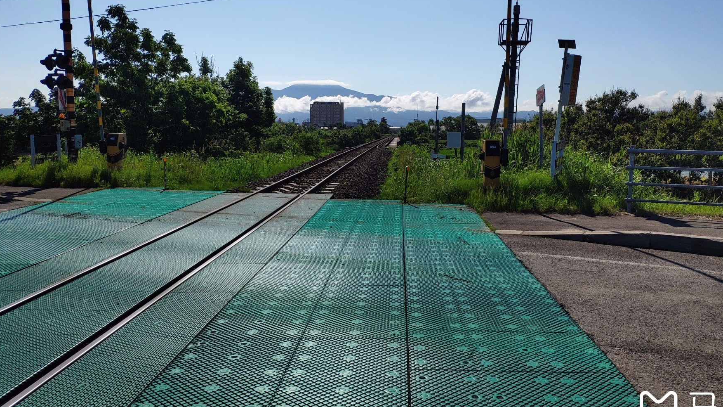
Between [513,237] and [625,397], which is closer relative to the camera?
[625,397]

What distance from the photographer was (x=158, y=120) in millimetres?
27043

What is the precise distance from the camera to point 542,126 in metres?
11.6

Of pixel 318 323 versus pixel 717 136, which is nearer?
pixel 318 323

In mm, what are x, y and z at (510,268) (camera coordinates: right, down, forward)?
(1880, 820, 6290)

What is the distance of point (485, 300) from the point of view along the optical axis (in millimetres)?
5099

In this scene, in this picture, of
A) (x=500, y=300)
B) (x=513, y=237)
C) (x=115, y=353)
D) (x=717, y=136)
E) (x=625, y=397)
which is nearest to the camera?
(x=625, y=397)

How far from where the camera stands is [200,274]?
5.97 metres

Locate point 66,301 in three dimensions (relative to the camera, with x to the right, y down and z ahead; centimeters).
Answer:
(-287, 96, 499)

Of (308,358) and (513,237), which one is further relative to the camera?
(513,237)

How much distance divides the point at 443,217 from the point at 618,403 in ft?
21.9

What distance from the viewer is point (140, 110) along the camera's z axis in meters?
27.3

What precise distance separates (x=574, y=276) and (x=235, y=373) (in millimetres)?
4259

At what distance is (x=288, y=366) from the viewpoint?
3667mm

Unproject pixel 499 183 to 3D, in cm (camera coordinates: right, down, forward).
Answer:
(315, -46, 1138)

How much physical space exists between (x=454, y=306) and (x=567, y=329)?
1.05 metres

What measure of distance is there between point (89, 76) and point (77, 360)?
1234 inches

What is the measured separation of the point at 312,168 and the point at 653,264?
17.3m

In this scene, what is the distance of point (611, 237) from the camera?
772 cm

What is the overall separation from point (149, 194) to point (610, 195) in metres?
10.8

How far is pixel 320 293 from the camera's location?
5282mm

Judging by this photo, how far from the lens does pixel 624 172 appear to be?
1264 centimetres

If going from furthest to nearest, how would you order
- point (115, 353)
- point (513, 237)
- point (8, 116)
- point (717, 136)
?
point (717, 136) → point (8, 116) → point (513, 237) → point (115, 353)
